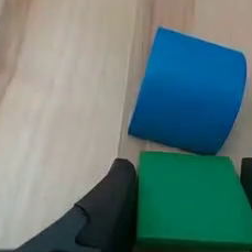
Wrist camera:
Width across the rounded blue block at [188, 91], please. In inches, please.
about 1.1 in

